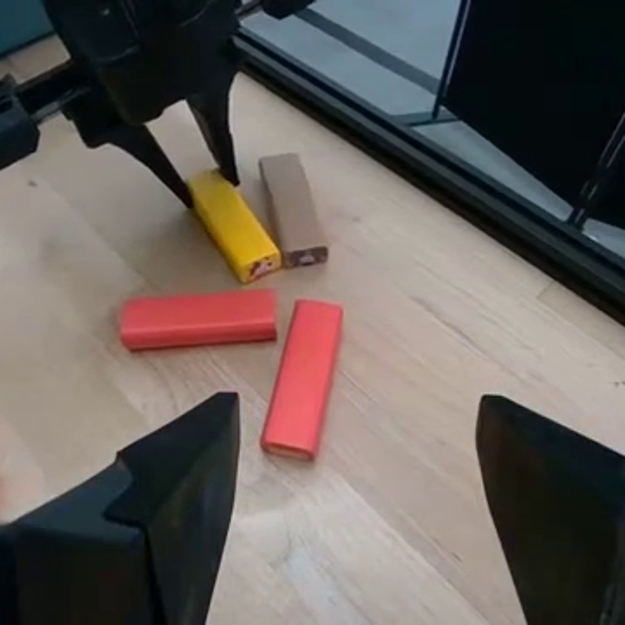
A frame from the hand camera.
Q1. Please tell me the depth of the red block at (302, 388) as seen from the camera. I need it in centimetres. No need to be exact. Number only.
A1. 25

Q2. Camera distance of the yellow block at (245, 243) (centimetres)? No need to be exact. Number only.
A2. 30

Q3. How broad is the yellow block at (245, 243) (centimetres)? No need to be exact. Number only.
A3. 3

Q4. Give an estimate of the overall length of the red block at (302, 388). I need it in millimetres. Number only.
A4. 76

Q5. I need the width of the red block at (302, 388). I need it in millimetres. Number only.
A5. 24

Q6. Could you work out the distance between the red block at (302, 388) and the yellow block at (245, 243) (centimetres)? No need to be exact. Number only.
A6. 9

